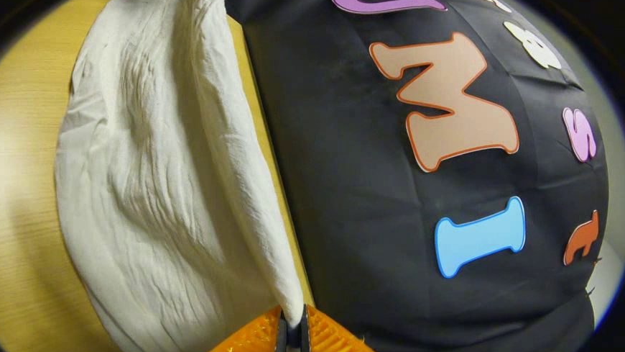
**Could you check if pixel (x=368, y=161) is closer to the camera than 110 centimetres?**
Yes

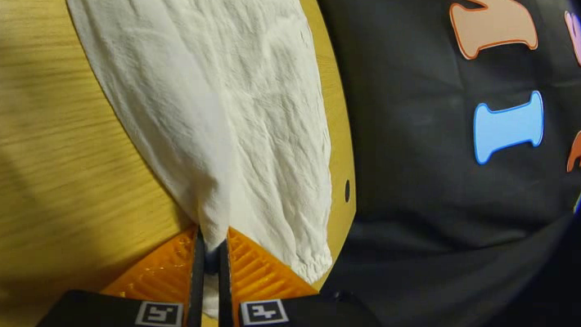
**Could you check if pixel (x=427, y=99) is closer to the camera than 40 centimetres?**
No

